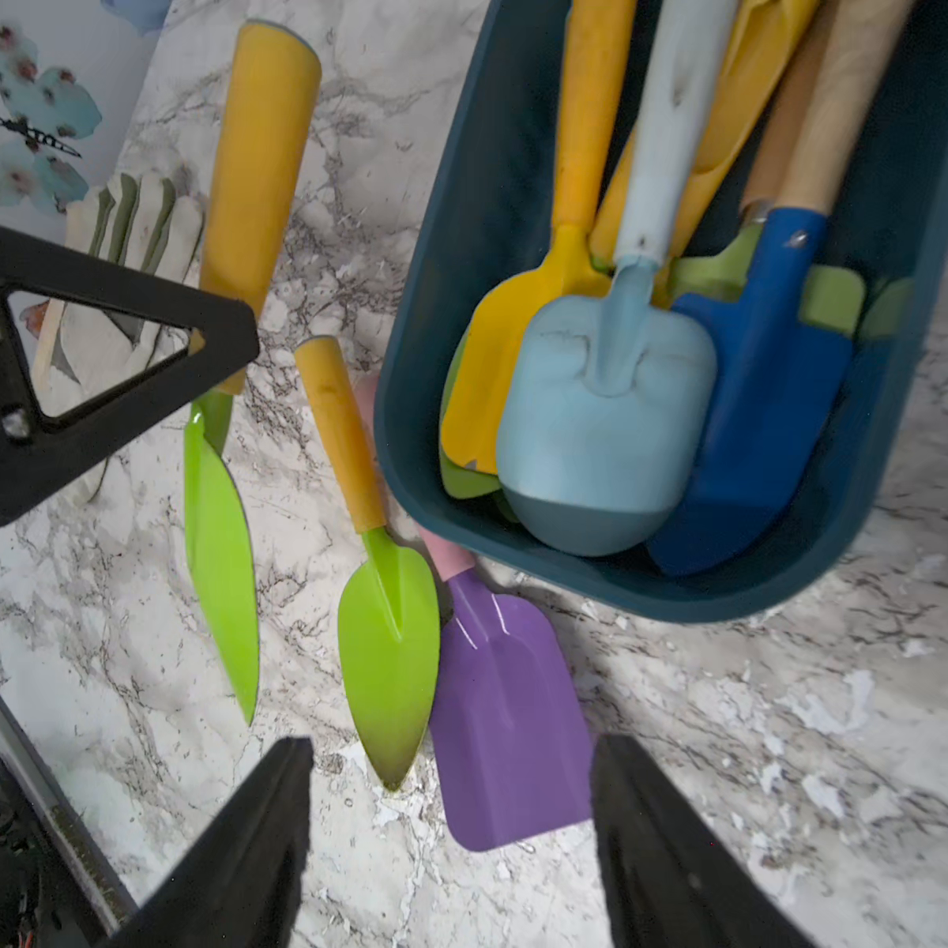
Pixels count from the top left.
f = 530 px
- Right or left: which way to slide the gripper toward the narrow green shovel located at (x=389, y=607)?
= left
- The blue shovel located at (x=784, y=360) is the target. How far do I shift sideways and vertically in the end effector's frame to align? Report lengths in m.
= 0.121 right; 0.037 up
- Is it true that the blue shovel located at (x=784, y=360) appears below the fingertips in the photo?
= no
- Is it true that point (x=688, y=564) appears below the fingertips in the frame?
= no
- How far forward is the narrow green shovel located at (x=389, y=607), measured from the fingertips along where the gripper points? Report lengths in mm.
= 151
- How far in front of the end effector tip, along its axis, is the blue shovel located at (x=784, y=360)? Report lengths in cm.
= 12.2
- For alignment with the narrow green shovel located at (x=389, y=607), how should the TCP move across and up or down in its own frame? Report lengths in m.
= 0.026 left; 0.091 down
